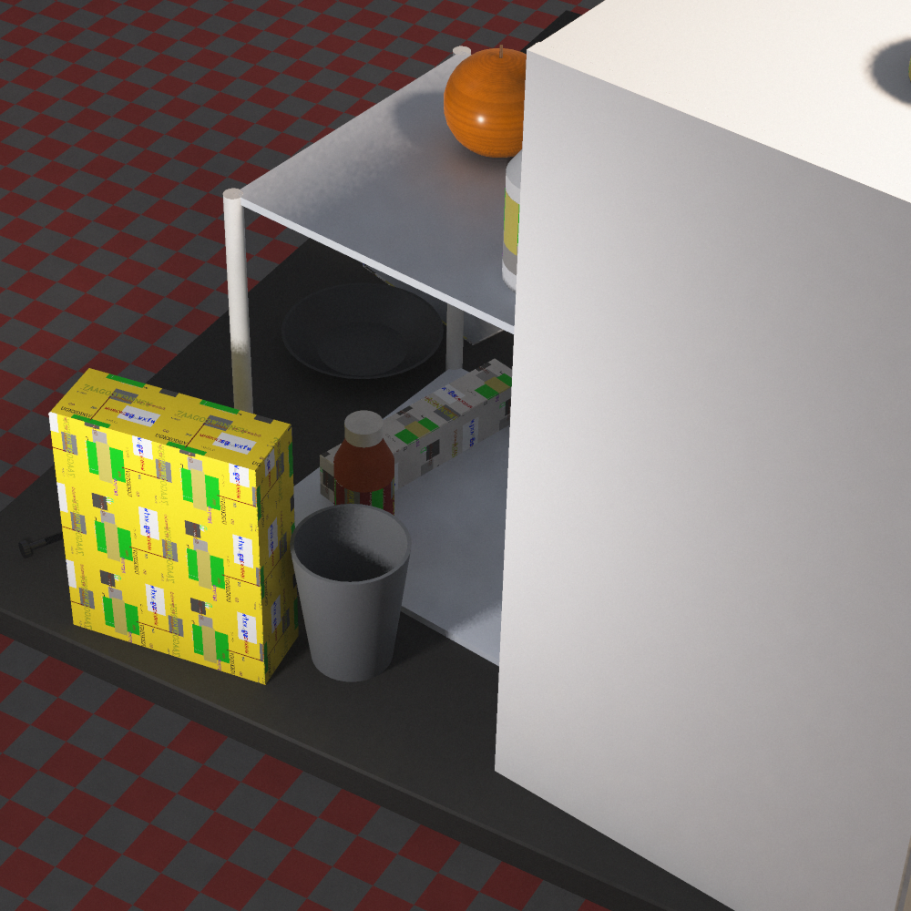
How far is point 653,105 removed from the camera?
127.3 centimetres

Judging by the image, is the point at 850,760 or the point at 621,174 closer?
the point at 621,174

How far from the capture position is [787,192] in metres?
1.245

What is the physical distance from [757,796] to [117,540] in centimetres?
52.0

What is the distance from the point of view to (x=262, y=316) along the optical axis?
212.1 cm

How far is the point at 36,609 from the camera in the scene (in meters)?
1.815

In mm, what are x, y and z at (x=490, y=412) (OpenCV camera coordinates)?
(30, -37, 1963)

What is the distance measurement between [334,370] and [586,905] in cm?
99.7

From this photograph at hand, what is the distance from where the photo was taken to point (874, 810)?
1453mm

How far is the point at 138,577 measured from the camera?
1.737 m

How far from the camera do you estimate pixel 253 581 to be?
1689mm

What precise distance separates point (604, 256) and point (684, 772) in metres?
0.391

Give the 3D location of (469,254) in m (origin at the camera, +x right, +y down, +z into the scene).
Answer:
(0.010, -0.142, 1.635)

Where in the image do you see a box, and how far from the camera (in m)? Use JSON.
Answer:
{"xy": [178, 523], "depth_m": 1.683}

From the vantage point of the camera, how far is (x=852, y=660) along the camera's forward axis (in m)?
1.397

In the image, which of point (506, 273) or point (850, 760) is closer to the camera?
point (850, 760)

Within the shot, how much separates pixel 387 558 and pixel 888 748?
1.563 feet

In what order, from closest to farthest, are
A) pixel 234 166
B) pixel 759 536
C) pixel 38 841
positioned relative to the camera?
pixel 759 536
pixel 38 841
pixel 234 166
